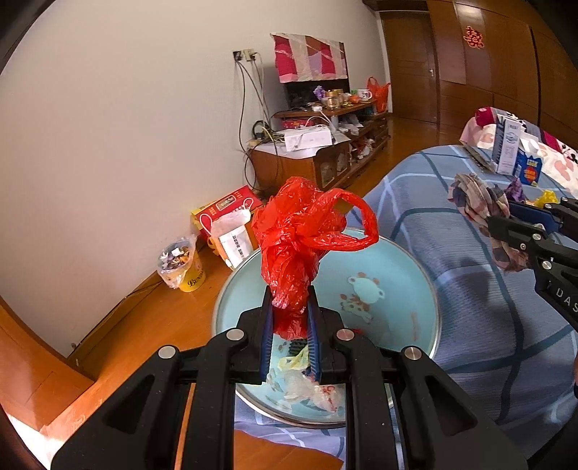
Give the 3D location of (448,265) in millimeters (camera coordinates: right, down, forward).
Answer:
(162, 28, 184)

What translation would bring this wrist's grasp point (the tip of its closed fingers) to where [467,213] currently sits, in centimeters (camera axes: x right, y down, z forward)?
(14.3, -5.4, 0.5)

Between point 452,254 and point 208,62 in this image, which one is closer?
point 452,254

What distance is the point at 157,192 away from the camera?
3.310 feet

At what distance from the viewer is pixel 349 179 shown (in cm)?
153.9

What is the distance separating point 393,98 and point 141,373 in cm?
447.8

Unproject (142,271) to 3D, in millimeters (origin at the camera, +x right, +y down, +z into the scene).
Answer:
(-818, 185, 1043)

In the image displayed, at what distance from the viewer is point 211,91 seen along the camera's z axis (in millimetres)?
1027

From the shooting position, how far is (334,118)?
1.233 meters

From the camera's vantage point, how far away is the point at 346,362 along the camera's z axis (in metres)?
0.066

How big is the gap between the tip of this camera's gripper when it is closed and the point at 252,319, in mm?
44

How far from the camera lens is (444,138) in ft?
7.683

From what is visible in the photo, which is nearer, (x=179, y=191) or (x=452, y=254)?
(x=452, y=254)

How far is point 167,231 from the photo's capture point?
1.112m

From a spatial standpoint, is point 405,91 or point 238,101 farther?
point 405,91

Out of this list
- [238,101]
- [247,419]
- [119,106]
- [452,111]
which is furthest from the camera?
[452,111]

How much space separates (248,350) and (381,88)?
2.274m

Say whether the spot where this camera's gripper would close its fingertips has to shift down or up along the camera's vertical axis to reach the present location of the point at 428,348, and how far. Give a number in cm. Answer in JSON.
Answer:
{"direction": "down", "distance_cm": 5.7}

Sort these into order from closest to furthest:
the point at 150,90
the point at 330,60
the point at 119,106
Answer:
1. the point at 119,106
2. the point at 150,90
3. the point at 330,60

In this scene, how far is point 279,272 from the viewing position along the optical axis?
0.108 metres

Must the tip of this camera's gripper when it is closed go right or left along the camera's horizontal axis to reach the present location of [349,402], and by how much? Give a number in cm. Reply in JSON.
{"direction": "right", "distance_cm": 1.8}

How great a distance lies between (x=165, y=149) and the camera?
0.964 metres

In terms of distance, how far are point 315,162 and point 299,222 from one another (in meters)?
1.126

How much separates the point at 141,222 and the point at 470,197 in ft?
4.092

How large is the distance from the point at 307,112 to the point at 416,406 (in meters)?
1.493

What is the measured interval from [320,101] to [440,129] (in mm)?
2611

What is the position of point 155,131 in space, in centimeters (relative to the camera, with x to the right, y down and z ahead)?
(-67.8, -53.8, 88.7)
